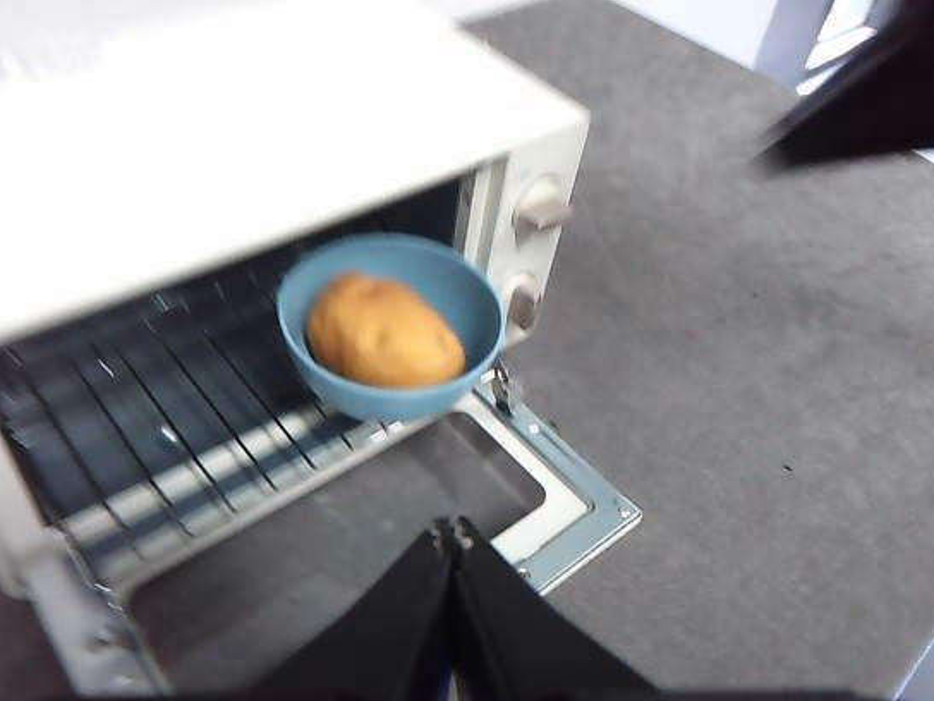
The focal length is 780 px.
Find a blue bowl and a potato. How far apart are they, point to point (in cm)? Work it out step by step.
Blue bowl: at (431, 268), depth ≈ 45.2 cm
Potato: at (378, 334), depth ≈ 40.7 cm
Gap in the image plane ≈ 4.9 cm
Depth gap = 45.2 - 40.7 = 4.5 cm
Distance = √(gap in the image plane² + depth gap²) = √(4.9² + 4.5²) = 6.7 cm
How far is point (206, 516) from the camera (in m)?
0.447
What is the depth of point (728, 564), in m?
0.491
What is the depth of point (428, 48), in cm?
46.0
